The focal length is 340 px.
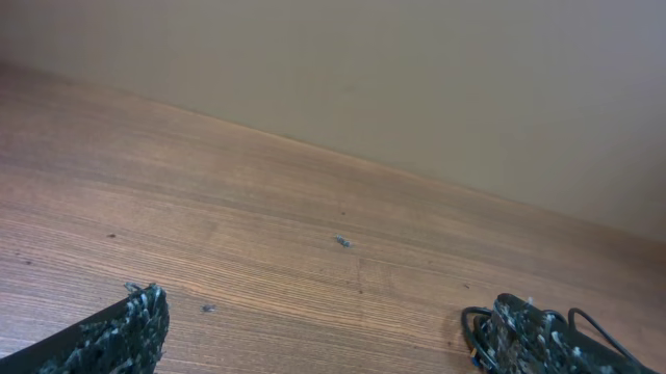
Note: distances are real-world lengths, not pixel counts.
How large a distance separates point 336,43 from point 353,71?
0.05 meters

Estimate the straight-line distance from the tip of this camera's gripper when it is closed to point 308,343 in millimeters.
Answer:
209

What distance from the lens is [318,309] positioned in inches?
12.32

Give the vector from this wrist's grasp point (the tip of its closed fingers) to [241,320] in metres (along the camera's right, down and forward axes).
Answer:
(-0.075, 0.076, 0.184)

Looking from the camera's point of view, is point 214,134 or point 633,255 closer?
point 214,134

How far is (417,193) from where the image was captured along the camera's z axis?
0.58 m

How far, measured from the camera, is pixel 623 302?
480 mm

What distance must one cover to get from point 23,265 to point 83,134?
23.4 centimetres

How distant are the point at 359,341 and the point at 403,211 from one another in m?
0.25

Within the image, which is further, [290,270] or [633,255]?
[633,255]

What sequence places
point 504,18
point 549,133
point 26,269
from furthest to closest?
1. point 549,133
2. point 504,18
3. point 26,269

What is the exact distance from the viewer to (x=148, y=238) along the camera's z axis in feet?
1.06

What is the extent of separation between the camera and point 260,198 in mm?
433

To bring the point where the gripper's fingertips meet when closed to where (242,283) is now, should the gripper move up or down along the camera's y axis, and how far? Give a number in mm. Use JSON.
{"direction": "down", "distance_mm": 54}

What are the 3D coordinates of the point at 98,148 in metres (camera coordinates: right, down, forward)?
(-0.297, -0.051, 0.422)

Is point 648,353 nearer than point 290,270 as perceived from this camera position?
No

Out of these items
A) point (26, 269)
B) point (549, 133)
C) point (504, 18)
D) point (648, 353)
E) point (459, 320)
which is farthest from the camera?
point (549, 133)

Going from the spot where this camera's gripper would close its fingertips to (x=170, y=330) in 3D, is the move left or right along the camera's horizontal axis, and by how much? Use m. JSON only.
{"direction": "left", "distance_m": 0.123}

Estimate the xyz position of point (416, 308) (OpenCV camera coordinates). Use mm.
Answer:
(86, 125, 350)

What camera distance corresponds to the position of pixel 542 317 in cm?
7.6

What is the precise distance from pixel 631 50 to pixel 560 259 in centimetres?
35.8

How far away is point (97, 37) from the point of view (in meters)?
0.54

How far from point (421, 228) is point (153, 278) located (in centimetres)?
34.8

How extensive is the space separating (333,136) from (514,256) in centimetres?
35.6

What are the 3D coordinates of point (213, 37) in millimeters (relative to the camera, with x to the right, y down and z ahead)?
(-194, -243, 542)

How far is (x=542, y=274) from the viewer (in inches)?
18.91

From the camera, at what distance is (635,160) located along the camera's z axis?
63.6cm
